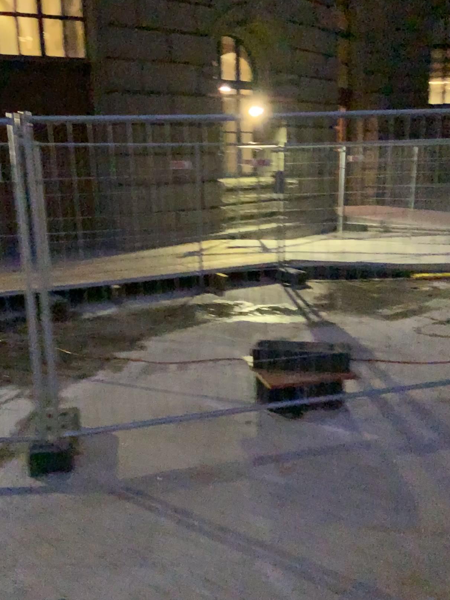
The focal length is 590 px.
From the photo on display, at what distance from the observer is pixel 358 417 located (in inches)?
155

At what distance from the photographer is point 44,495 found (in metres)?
3.09

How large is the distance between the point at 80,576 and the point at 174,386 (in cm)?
207

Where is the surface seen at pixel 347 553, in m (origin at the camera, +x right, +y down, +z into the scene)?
(0.52, 1.09, 2.56)

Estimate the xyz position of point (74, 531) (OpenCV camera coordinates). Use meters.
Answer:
(-0.70, 1.09, 2.76)

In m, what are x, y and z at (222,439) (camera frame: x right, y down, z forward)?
(-0.02, 0.86, 3.66)

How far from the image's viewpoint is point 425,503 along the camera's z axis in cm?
296

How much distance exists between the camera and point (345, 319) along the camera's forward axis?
12.5ft

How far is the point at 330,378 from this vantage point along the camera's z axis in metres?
3.99

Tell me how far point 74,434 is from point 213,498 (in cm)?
120

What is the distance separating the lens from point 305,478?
3182 mm

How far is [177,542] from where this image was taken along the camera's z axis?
265cm

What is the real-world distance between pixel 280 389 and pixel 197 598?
73.1 inches

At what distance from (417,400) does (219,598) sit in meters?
2.41

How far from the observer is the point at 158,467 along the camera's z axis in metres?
3.34

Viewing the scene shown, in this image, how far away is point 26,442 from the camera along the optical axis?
3.65 metres

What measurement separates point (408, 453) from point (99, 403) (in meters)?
2.10
